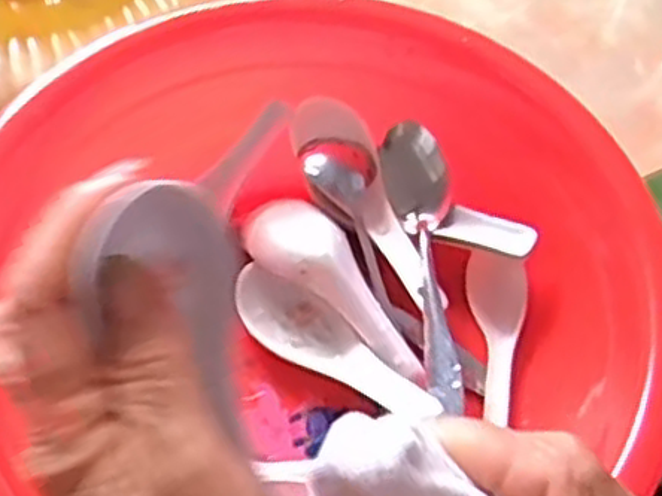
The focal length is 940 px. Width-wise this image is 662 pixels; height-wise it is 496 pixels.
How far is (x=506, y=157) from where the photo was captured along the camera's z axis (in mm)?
451

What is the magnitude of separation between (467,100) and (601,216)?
89 millimetres

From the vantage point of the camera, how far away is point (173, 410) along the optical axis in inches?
9.42

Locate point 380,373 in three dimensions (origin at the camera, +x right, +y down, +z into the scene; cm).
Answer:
(2.3, 5.7, 43.0)

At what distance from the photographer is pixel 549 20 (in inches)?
22.76

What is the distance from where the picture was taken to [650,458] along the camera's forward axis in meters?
0.37

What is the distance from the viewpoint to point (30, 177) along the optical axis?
41.6cm

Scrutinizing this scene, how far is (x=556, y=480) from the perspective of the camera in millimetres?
259

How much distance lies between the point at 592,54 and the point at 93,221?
0.41m

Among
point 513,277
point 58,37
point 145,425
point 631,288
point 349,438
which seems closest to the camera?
point 145,425

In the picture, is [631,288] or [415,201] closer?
[631,288]

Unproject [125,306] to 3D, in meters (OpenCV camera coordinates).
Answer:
(-0.053, 0.015, 0.247)

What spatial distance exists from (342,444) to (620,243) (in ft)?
0.65

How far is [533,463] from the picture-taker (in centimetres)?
26.4

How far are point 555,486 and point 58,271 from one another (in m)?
0.14

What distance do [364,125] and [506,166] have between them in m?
0.08

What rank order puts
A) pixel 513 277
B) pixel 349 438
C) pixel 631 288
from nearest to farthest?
pixel 349 438 < pixel 631 288 < pixel 513 277

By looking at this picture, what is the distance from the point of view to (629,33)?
58.2 centimetres

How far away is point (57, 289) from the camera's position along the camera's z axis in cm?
23.7

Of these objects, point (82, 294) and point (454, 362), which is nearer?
point (82, 294)

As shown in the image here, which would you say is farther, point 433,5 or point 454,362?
point 433,5

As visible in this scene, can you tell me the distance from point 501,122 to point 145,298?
0.817 feet

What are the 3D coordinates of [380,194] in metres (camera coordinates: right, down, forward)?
(0.026, -0.028, 0.475)
